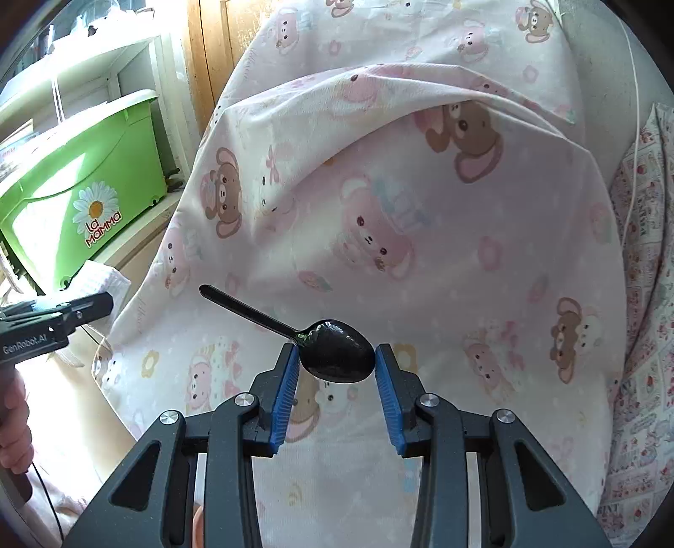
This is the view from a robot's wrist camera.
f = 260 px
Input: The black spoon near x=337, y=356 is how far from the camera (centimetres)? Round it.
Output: Its depth is about 12 cm.
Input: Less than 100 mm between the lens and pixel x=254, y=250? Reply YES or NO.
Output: NO
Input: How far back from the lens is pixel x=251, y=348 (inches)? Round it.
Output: That's 9 in.
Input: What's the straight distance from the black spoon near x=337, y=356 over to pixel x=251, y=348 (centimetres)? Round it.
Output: Straight line: 15 cm.
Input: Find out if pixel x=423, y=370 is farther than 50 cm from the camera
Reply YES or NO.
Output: NO
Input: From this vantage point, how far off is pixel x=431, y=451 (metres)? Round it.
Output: That's 0.06 m.
